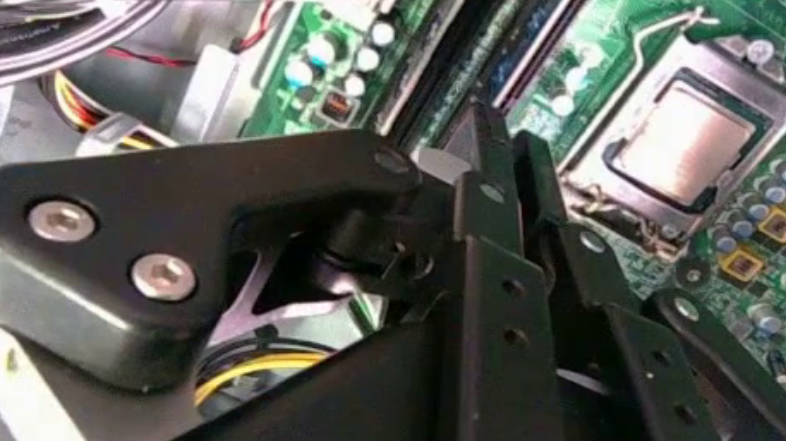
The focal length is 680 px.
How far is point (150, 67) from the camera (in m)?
0.220
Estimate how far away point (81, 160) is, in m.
0.083
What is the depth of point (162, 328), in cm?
6.9
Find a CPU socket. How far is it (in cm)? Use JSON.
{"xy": [692, 126], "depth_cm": 20.0}
